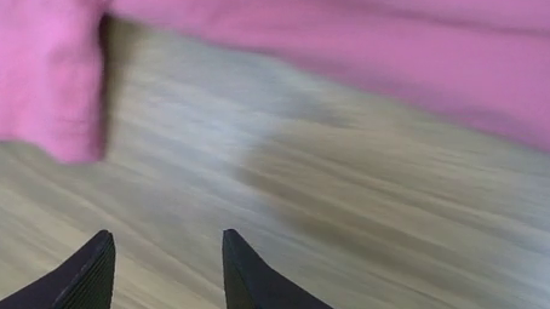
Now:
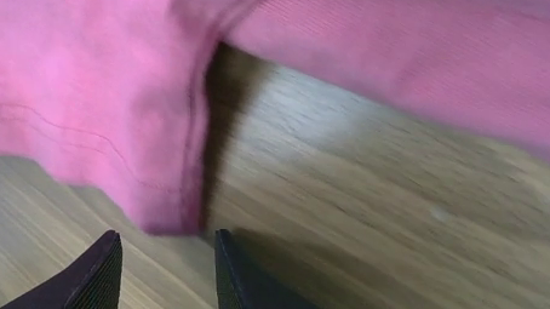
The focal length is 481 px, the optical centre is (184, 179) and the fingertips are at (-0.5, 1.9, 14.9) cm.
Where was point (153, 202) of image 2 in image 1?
[67, 133]
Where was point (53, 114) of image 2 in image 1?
out of view
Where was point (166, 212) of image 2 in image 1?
[77, 140]
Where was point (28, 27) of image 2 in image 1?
out of view
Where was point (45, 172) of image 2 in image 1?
out of view
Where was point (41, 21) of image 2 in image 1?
out of view
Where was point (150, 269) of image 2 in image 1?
[67, 200]
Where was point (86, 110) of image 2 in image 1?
[12, 75]
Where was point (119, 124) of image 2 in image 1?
[39, 80]
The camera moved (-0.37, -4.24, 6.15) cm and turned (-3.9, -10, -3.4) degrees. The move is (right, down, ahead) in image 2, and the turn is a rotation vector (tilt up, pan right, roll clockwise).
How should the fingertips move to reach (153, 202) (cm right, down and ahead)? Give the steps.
Match in image 1: (67, 133)
Lens distortion: small
With the camera's turn undone = (67, 133) rotated by (3.9, 10, 3.4) degrees = (156, 97)
Disparity in y = 97 - 202 = -105 px
Pixels from centre = 97 - 179 = -82 px
Depth = (focal length × move down - pixels from centre × move ahead) / disparity = (481 × (-4.24) - (-82) × 6.15) / (-105) = (-2039.44 - (-504.3)) / (-105) = -1535.14 / (-105) = 14.6 cm
Right of the camera = (x - centre x) × depth / focal length = (153 - 184) × 14.6 / 481 = -0.9 cm
Down from the camera = (y - centre y) × depth / focal length = (202 - 179) × 14.6 / 481 = 0.7 cm
Offset = (right, down, depth) - fingertips = (-0.9, 0.7, 14.6) - (-0.5, 1.9, 14.9) = (-0.4, -1.2, -0.3) cm
Between the fingers? maybe
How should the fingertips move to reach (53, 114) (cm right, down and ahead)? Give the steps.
Match in image 1: out of view, so can't triangulate
Estimated depth ≈ 17.3 cm
Right of the camera = (x - centre x) × depth / focal length = (53 - 184) × 17.3 / 481 = -4.7 cm
Down from the camera = (y - centre y) × depth / focal length = (114 - 179) × 17.3 / 481 = -2.3 cm
Offset = (right, down, depth) - fingertips = (-4.7, -2.3, 17.3) - (-0.5, 1.9, 14.9) = (-4.2, -4.2, 2.4) cm
Between the fingers? no
